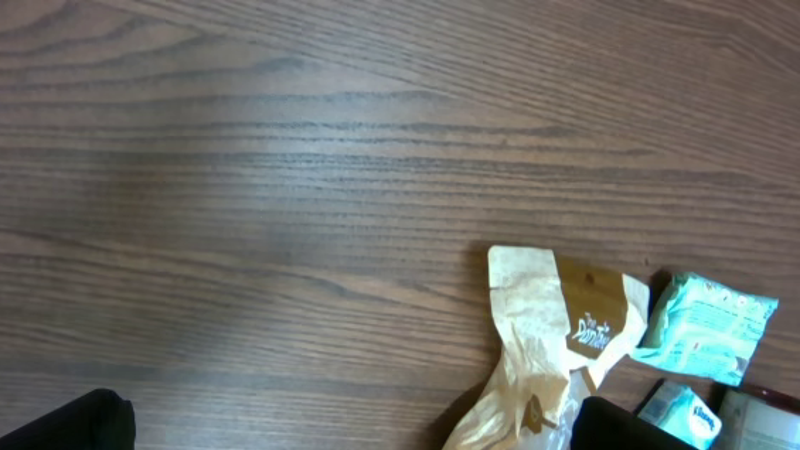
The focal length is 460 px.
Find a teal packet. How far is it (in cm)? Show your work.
Location: (708, 324)
Edge pixels: (689, 376), (719, 283)
Size in the image = sqrt((719 - 689)^2 + (376 - 283)^2) = 98 px
Physical size ≈ 7.5 cm
Distance = focal length * physical size / size in the image = 460 * 7.5 / 98 = 35.2 cm
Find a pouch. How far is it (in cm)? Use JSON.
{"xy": [552, 340], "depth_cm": 27.4}
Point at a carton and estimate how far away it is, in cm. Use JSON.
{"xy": [680, 412], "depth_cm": 35.1}
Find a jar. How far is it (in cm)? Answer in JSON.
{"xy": [765, 430], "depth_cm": 34.6}
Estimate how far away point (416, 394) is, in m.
0.32
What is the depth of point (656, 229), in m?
0.34
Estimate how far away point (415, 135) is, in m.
0.28
